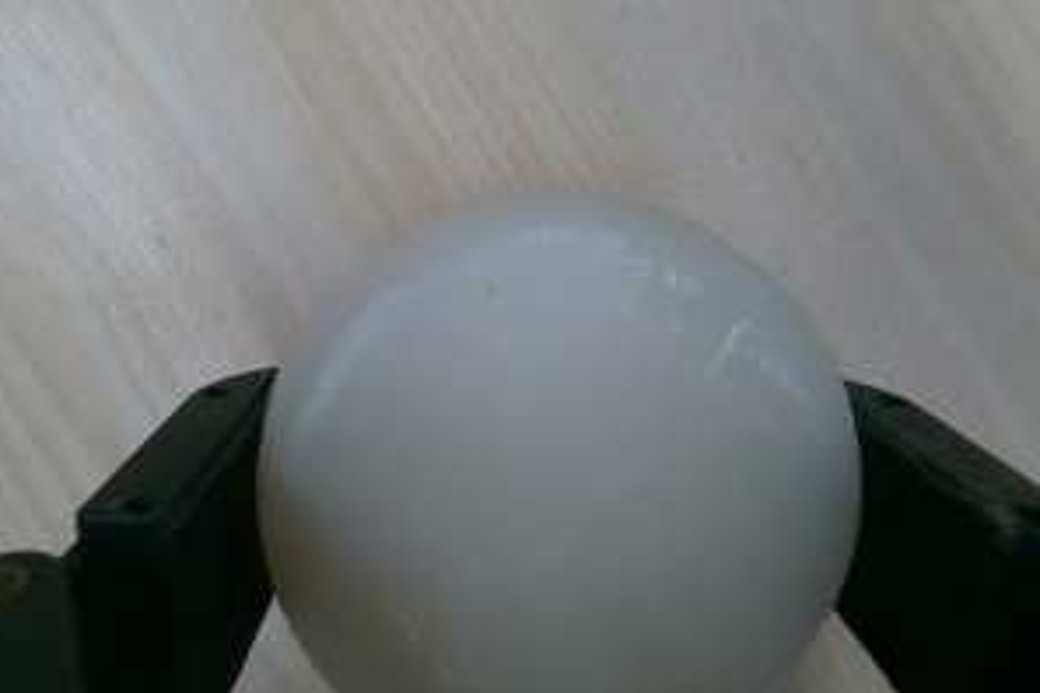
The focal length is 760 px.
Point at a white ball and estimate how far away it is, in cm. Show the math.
Pixel: (562, 449)
Opposite edges: (260, 486), (856, 486)
Apparent size = 856 - 260 = 596 px
Real size: about 6.1 cm
Distance = focal length * real size / apparent size = 760 * 6.1 / 596 = 7.8 cm
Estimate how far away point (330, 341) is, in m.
0.075
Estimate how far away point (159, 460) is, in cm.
7.5
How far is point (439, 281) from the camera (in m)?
0.072
